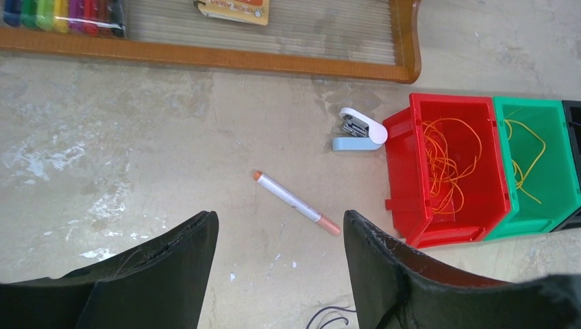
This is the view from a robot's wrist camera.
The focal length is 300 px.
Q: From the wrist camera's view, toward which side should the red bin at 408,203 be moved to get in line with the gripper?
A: left
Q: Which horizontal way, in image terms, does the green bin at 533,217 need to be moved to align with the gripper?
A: left
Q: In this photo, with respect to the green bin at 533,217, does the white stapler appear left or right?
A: left
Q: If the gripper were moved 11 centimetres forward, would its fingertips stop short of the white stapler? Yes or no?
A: Yes
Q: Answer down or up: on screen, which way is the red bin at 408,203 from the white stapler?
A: down
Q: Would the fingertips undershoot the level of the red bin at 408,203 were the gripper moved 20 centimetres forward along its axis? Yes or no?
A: No
